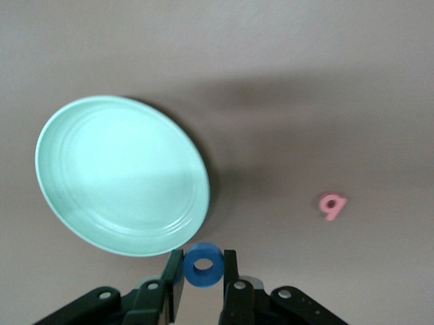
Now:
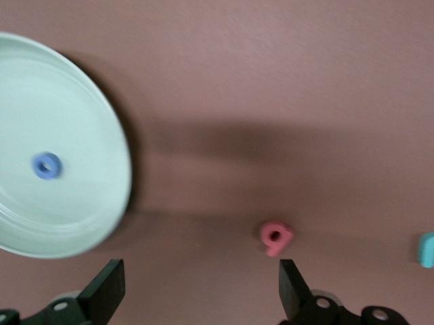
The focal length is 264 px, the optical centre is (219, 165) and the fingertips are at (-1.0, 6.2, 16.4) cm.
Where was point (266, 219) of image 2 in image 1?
[321, 192]
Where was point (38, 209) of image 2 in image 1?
[137, 219]
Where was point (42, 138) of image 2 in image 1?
[130, 164]
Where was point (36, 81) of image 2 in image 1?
[117, 122]
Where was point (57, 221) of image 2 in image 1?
[155, 226]
